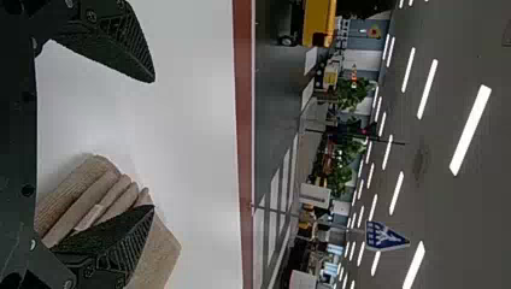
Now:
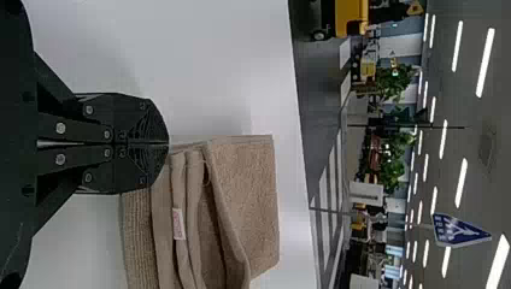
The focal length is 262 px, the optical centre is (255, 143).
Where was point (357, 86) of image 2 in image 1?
[318, 92]
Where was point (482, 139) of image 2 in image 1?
[417, 156]
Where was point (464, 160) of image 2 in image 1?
[401, 173]
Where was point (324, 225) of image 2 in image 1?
[272, 224]
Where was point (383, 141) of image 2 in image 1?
[337, 147]
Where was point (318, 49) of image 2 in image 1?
[285, 54]
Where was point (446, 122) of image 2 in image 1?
[391, 137]
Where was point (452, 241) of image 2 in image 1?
[378, 246]
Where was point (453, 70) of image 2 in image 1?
[403, 91]
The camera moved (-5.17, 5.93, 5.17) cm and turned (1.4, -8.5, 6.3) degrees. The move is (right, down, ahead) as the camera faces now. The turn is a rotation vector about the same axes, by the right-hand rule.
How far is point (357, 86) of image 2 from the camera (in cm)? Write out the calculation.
Match in image 1: (318, 92)
Lens distortion: small
With the camera's turn undone = (318, 92) rotated by (-1.4, 8.5, -6.3) degrees = (354, 87)
Disparity in x = 354 - 357 = -3 px, too small to triangulate
Estimated depth ≈ 828.0 cm
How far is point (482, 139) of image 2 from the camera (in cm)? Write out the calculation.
Match in image 1: (417, 156)
Lens distortion: small
With the camera's turn undone = (417, 156) rotated by (-1.4, 8.5, -6.3) degrees = (478, 142)
Disparity in x = 478 - 482 = -4 px, too small to triangulate
Estimated depth ≈ 484.9 cm
